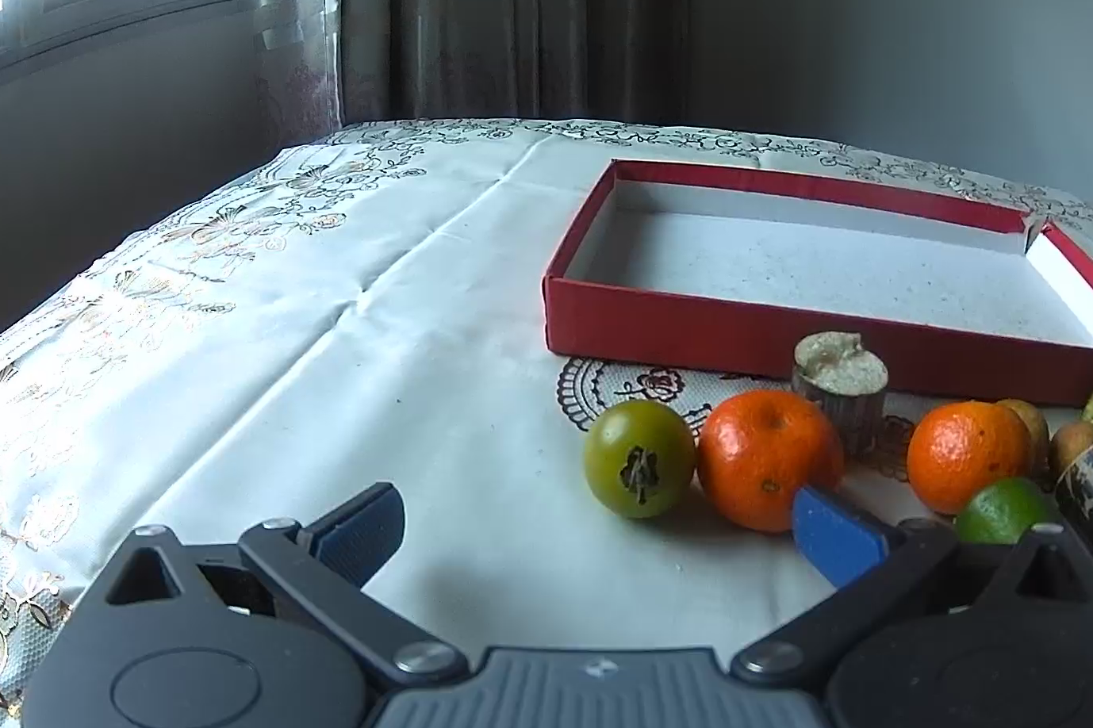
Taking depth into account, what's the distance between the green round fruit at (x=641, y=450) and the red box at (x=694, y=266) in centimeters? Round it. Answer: 17 cm
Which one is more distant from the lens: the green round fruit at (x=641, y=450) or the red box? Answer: the red box
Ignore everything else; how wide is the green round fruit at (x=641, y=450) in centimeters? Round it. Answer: 3 cm
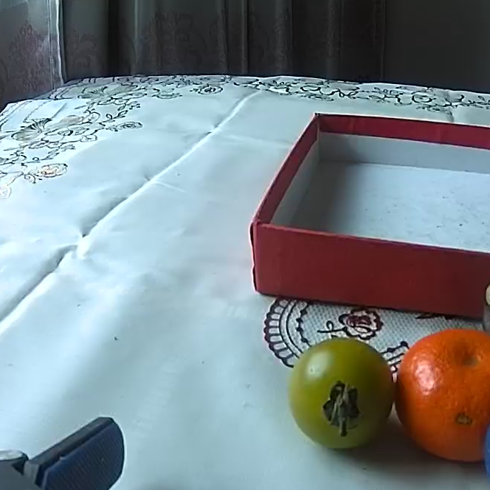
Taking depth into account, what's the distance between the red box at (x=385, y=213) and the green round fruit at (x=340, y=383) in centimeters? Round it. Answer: 17 cm
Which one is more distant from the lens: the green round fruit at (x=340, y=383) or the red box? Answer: the red box
